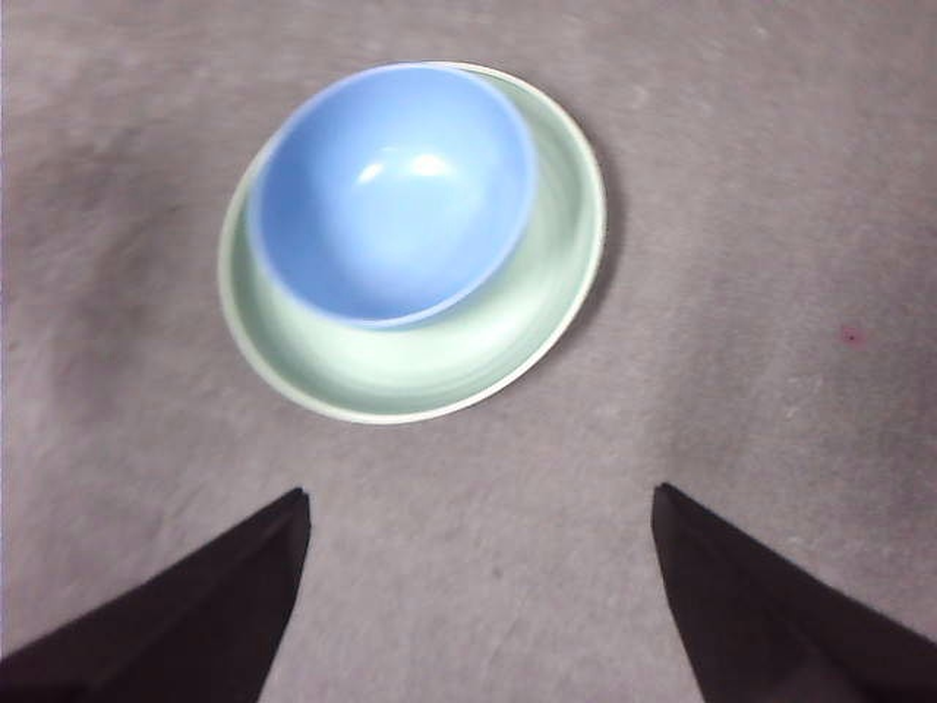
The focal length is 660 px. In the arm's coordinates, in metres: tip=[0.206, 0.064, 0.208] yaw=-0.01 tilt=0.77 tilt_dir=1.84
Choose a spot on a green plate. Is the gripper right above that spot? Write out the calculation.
Green plate: at (356, 374)
Spot straight below the gripper: (585, 563)
Error right in the image ≈ -0.111 m
Error up in the image ≈ 0.092 m
Image right, in the arm's axes = (cos(yaw), sin(yaw)) = (cos(-0.01), sin(-0.01)) = (1.000, -0.010)
Image up, in the arm's axes = (-sin(yaw), cos(yaw)) = (0.010, 1.000)
Move = error right · image right + error up · image up = -0.111 · (1.000, -0.010) + 0.092 · (0.010, 1.000) = (-0.110, 0.093) m
Goal = tip + move = (0.206, 0.064) + (-0.110, 0.093) = (0.096, 0.157) m
Distance to move = √((-0.110)² + 0.093²) = 0.144 m
Lined up (within 0.02 m)? 0.144 ≥ 0.02, so no
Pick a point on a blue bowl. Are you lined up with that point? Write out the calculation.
Blue bowl: at (391, 196)
Spot straight below the gripper: (585, 563)
Error right in the image ≈ -0.098 m
Error up in the image ≈ 0.196 m
Image right, in the arm's axes = (cos(yaw), sin(yaw)) = (cos(-0.01), sin(-0.01)) = (1.000, -0.010)
Image up, in the arm's axes = (-sin(yaw), cos(yaw)) = (0.010, 1.000)
Move = error right · image right + error up · image up = -0.098 · (1.000, -0.010) + 0.196 · (0.010, 1.000) = (-0.096, 0.197) m
Goal = tip + move = (0.206, 0.064) + (-0.096, 0.197) = (0.110, 0.261) m
Distance to move = √((-0.096)² + 0.197²) = 0.219 m
Lined up (within 0.02 m)? 0.219 ≥ 0.02, so no
